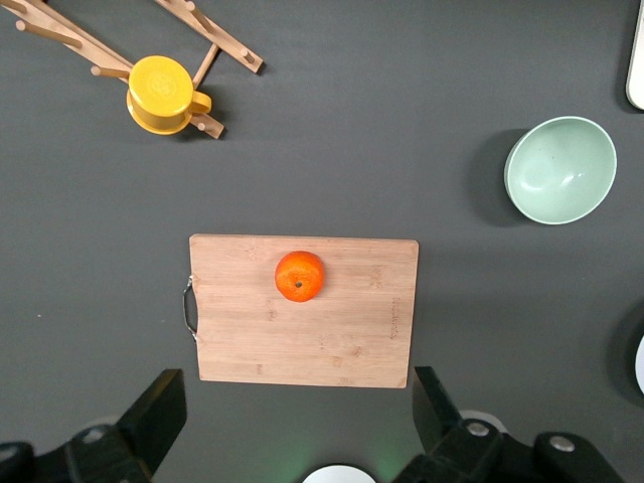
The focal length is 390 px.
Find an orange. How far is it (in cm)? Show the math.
Pixel: (300, 269)
Endpoints: (299, 251), (299, 301)
Apparent span = 301 − 251 = 50 px
Physical span ≈ 7.1 cm
Depth = focal length × physical span ÷ apparent span = 390 × 7.1 ÷ 50 = 55.4 cm
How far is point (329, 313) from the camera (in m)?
0.585
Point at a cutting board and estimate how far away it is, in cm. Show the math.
Pixel: (345, 337)
Endpoints: (197, 308), (412, 314)
Apparent span = √((412 − 197)² + (314 − 308)²) = 215 px
Physical span ≈ 32.3 cm
Depth = focal length × physical span ÷ apparent span = 390 × 32.3 ÷ 215 = 58.6 cm
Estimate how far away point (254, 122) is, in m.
0.533
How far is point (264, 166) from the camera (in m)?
0.548
